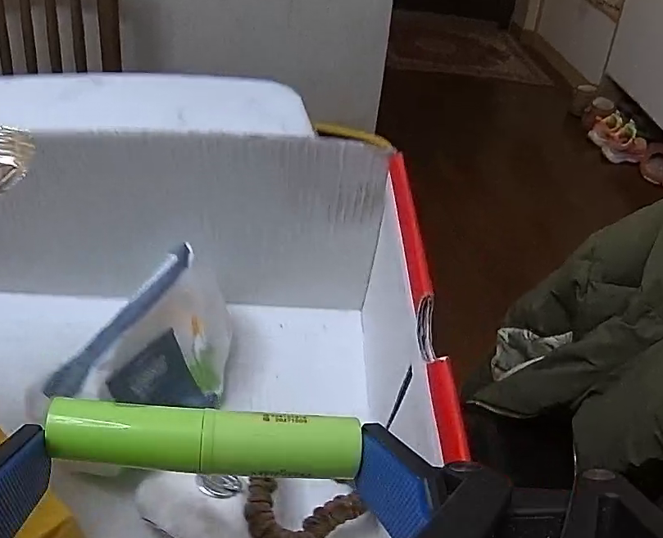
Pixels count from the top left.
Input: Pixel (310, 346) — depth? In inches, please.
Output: 12.8in.
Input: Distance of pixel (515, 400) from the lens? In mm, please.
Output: 650mm.
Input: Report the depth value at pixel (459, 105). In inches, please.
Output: 86.1in.
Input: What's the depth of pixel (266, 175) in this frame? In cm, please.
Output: 28.7cm.
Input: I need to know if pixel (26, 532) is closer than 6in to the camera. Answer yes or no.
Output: No.
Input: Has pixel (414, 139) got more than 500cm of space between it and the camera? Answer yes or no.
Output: No.
